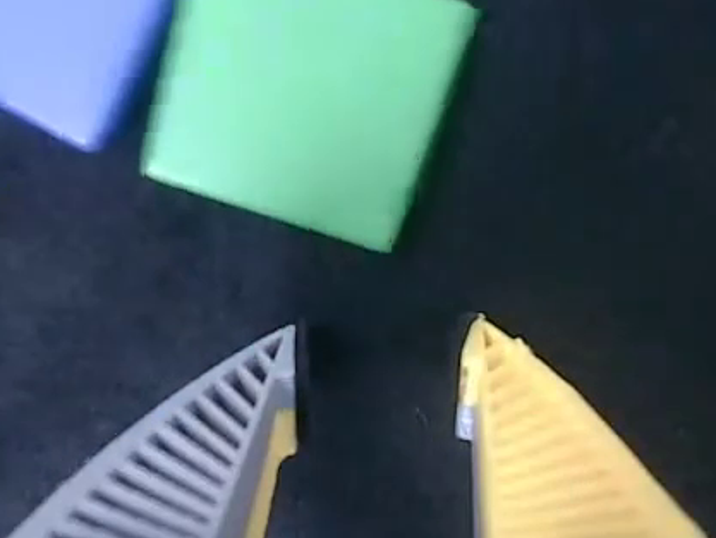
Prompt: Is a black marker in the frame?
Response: No.

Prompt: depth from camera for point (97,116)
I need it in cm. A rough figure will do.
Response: Approximately 10 centimetres.

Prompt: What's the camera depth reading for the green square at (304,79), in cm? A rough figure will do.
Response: Approximately 10 centimetres.

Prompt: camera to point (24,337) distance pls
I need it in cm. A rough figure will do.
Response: Approximately 12 centimetres.

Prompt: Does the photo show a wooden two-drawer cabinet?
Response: No.

